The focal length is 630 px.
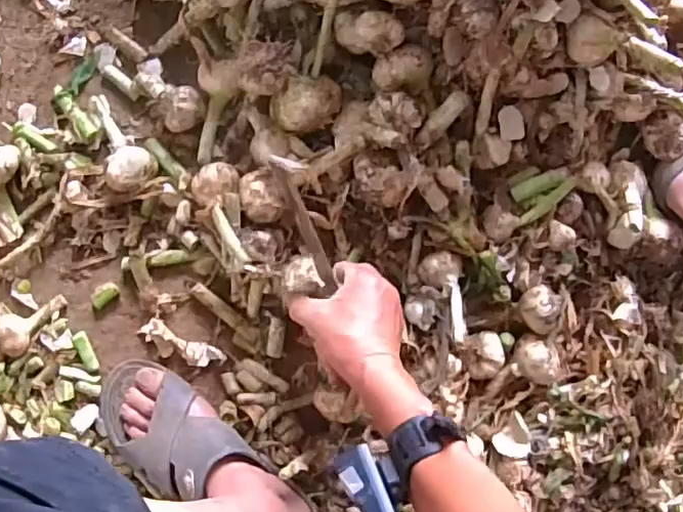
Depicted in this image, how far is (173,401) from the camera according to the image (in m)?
0.595

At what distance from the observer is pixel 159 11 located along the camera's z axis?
64.4 centimetres

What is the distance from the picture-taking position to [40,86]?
630mm

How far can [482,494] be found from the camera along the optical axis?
0.378 metres
